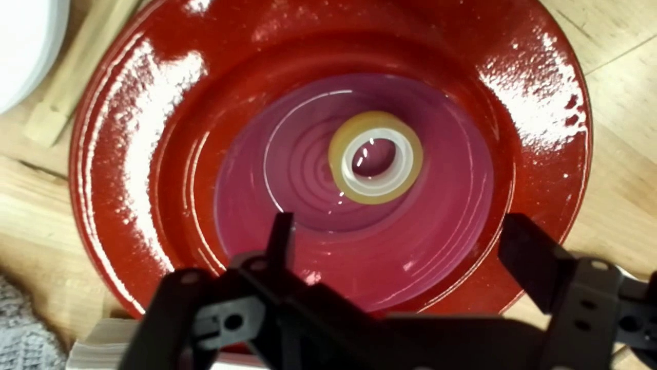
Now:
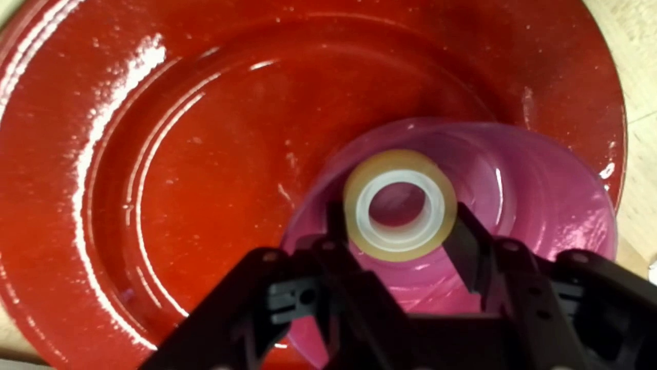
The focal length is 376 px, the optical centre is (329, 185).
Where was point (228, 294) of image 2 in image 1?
on the gripper
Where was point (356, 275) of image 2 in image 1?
on the gripper
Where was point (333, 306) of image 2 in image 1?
on the gripper
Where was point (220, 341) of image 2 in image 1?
on the gripper
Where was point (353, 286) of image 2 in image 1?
on the gripper
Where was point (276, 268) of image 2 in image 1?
on the gripper
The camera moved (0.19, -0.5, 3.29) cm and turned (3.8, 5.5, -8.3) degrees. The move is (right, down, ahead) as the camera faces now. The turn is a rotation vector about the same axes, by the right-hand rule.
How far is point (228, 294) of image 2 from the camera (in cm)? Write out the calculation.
In image 1: it moves with the camera, so can't triangulate
Depth: about 9.9 cm
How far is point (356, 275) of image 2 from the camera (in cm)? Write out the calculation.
In image 1: it moves with the camera, so can't triangulate
Depth: about 10.1 cm
